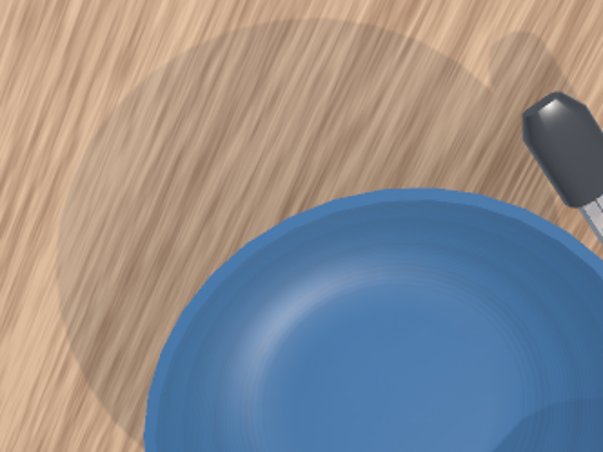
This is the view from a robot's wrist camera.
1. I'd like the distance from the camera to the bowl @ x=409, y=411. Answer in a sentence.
That's 0.248 metres.
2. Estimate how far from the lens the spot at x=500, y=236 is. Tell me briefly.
Somewhere near 0.224 metres.
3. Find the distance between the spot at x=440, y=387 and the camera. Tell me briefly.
Estimated at 0.247 metres.
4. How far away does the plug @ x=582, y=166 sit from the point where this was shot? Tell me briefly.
About 0.226 metres from the camera.
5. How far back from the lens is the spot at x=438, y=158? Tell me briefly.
Depth: 0.238 metres.
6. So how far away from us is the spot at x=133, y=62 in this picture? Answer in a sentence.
The spot at x=133, y=62 sits about 0.228 metres away.
